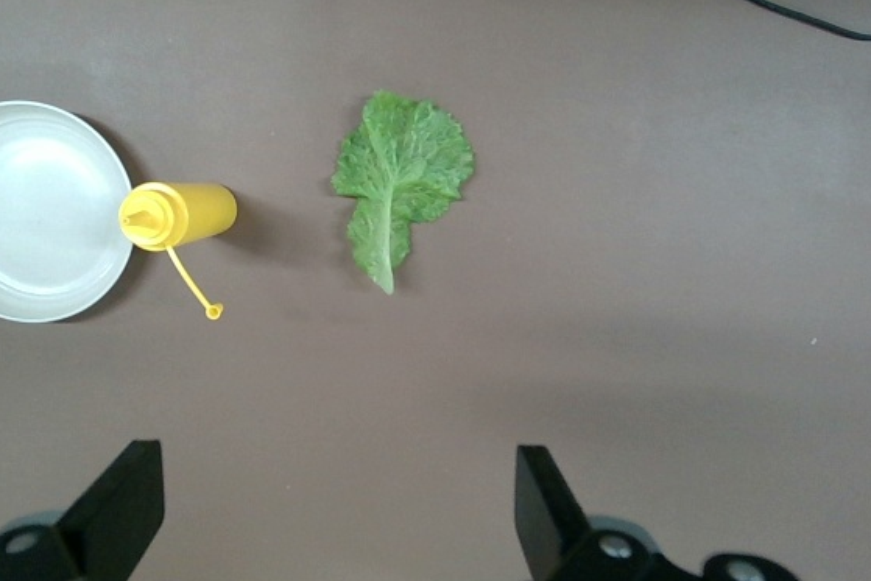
- the green lettuce leaf at pixel <405, 162> up/down from approach axis (gripper frame): 8.3 centimeters up
- end effector to the green lettuce leaf at pixel <405, 162> axial: 37.9 centimeters
- TCP lateral offset to the green lettuce leaf at pixel <405, 162>: 3.3 centimeters right
